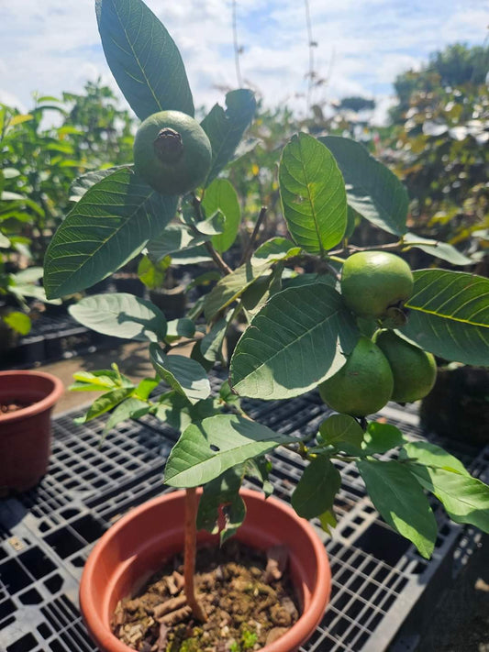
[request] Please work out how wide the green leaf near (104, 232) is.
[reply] 2.0 in
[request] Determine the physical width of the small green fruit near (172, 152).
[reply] 2.0 in
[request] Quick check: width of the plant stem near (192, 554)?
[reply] 0.4 in
